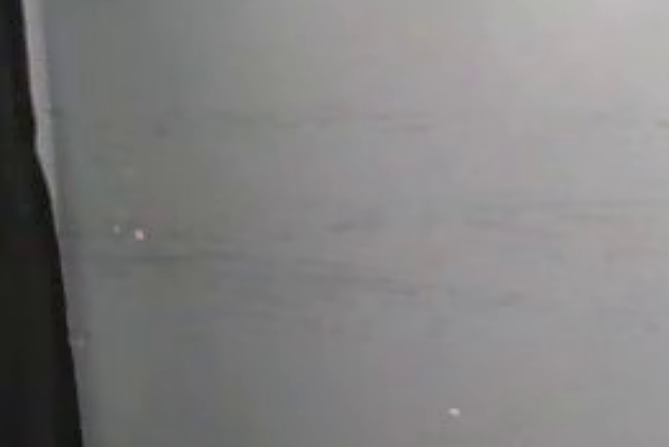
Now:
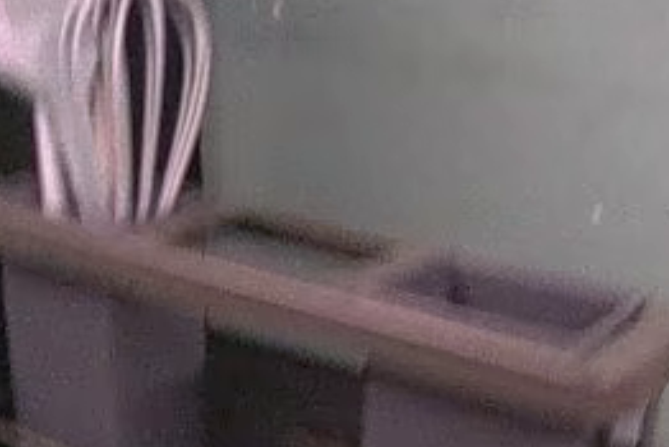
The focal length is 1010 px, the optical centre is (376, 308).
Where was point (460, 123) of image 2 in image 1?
[318, 333]
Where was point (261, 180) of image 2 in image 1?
[137, 398]
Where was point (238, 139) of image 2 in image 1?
[112, 360]
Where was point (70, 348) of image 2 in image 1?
out of view
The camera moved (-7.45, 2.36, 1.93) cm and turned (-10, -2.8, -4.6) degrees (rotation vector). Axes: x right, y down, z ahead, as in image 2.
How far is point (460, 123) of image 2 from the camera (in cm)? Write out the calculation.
Same point in image 1: (318, 333)
Lens distortion: small
Without the rotation = (318, 333) rotated by (10, 2.8, 4.6) degrees = (372, 153)
Shift in x = 372 - 460 = -88 px
Pixels from centre = 372 - 376 = -4 px
Depth = (focal length * move right - pixels from centre * move ahead) / shift = (1010 * (-7.45) - (-4) * 1.93) / (-88) = (-7524.5 - (-7.72)) / (-88) = -7516.78 / (-88) = 85.4 cm
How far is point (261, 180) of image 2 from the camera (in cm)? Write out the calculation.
Same point in image 1: (137, 398)
Lens distortion: small
Without the rotation = (137, 398) rotated by (10, 2.8, 4.6) degrees = (189, 204)
Shift in x = 189 - 261 = -72 px
Pixels from centre = 189 - 376 = -187 px
Depth = (focal length * move right - pixels from centre * move ahead) / shift = (1010 * (-7.45) - (-187) * 1.93) / (-72) = (-7524.5 - (-360.91)) / (-72) = -7163.59 / (-72) = 99.5 cm
